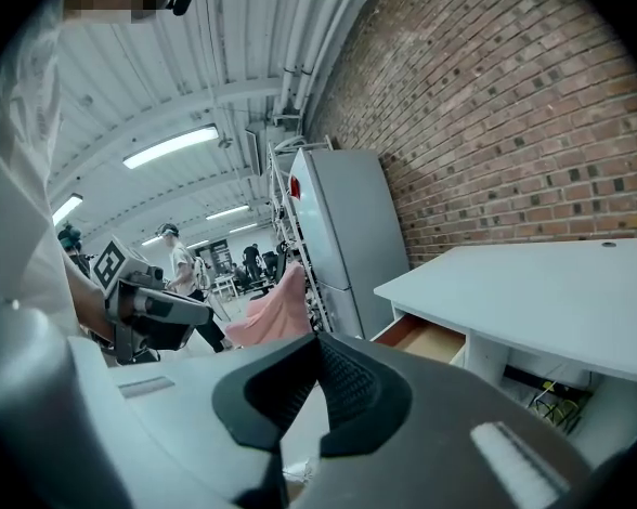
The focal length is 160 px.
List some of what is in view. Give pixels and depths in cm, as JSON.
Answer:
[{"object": "drawer", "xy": [424, 336], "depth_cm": 55.2}]

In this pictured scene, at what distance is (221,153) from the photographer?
2.30 m

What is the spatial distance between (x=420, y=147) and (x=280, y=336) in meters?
1.55

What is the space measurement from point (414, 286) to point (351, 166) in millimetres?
795

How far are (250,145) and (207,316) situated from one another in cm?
269.4

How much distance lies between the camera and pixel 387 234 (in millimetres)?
1010

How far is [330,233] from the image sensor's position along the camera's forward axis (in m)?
0.89

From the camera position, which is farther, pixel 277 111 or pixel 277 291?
pixel 277 111

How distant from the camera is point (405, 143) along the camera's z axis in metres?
0.83

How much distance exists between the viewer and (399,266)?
3.410 feet

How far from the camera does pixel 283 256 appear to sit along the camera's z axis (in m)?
2.25

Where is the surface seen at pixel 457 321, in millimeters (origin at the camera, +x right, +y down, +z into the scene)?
(311, 150, 286)

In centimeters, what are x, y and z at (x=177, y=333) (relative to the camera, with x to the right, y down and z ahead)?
(-19.6, 10.9, 17.3)

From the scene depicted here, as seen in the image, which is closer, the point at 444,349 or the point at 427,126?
the point at 444,349

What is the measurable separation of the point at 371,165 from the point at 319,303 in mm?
1209

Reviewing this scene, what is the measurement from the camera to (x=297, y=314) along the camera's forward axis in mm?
1185

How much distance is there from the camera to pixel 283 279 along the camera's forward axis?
110.8 cm

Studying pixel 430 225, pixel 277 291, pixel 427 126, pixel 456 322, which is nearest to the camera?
pixel 456 322
